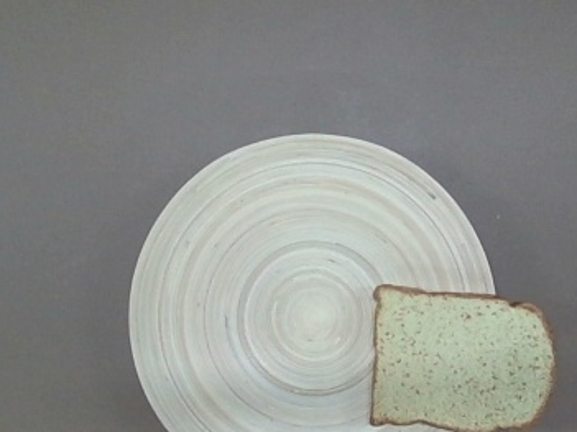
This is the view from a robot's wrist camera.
the bread at (464,360), width
Give it in m.
0.139m
I need the actual distance from the plate at (263,260) to the bread at (464,360), not the on-screen one. Give it in m.
0.184m
